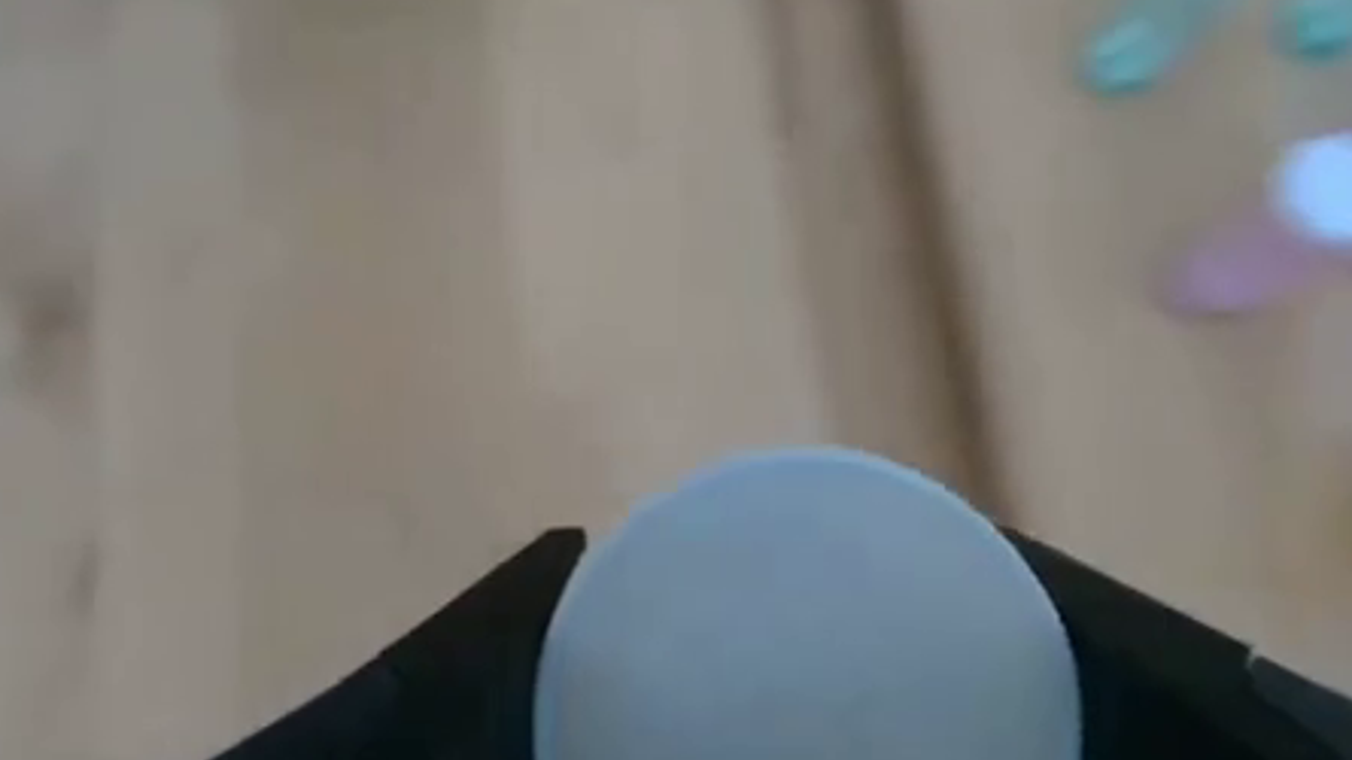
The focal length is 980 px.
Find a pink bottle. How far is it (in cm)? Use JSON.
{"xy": [1329, 220], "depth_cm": 22.1}
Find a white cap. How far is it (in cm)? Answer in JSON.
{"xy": [809, 706], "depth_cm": 7.4}
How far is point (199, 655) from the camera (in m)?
0.30
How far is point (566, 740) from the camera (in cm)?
7.5
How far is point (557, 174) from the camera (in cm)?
33.9
